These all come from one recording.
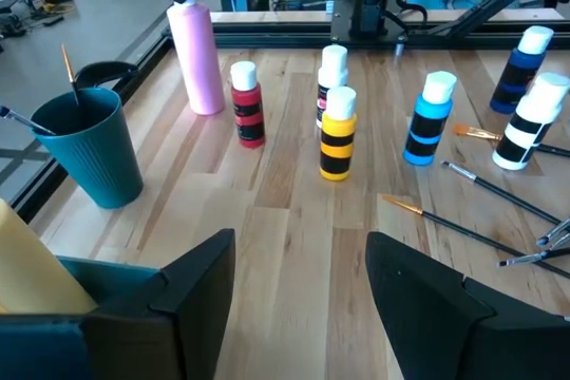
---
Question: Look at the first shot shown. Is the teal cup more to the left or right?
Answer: left

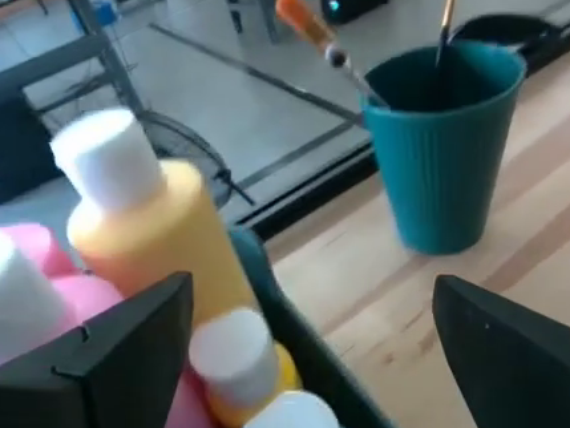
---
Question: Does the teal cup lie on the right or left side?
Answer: right

